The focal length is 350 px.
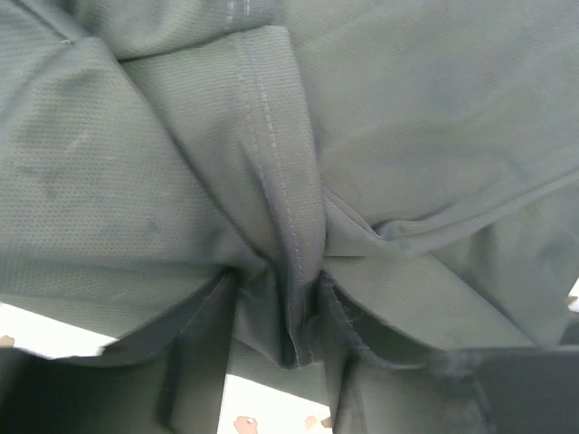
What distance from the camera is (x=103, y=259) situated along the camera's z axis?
0.116m

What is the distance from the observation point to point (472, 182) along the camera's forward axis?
154mm

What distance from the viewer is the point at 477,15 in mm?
137

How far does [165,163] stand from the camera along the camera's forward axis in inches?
4.64

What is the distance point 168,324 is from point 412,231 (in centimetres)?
10.4

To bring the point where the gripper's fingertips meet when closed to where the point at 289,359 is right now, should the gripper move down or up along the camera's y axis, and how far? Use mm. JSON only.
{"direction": "down", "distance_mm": 35}

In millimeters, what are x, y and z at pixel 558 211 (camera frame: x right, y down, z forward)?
(128, -4, 169)

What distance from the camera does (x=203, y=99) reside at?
115 mm

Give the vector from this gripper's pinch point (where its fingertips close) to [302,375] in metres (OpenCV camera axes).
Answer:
(0.012, 0.050, 0.019)

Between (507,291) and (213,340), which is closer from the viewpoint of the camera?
(213,340)

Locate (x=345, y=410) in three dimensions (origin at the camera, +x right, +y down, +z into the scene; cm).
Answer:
(1.0, 3.9, 7.1)

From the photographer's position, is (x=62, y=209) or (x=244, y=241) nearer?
(x=62, y=209)

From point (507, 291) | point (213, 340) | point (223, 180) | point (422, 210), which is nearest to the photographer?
point (213, 340)

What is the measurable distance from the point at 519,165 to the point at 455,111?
0.140ft

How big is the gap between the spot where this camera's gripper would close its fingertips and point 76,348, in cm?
9.3

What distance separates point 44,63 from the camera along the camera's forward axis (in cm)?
10.3

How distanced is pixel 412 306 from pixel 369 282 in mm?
26

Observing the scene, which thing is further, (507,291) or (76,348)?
(507,291)

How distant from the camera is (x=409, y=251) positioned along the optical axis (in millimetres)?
150

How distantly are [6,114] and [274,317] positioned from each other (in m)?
0.111

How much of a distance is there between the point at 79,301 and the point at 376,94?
0.436 ft

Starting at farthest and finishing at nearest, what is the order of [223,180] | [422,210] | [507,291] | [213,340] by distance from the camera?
1. [507,291]
2. [422,210]
3. [223,180]
4. [213,340]

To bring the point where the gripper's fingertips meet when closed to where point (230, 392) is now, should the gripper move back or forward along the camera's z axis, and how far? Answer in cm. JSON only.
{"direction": "forward", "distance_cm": 2.6}

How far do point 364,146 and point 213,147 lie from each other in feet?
0.191

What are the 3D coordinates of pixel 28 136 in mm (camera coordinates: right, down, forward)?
(-80, -25, 104)

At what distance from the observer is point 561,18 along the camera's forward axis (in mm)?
144

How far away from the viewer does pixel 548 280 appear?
0.585ft
